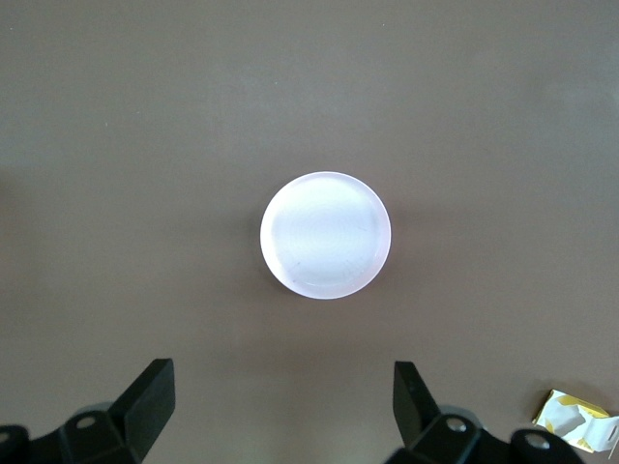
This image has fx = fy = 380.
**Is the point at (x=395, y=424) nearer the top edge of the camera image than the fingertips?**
no

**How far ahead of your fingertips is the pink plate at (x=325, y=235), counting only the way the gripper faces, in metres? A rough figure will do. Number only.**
0.39

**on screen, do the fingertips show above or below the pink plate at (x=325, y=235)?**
below

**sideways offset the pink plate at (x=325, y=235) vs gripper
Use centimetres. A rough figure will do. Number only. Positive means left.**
-3

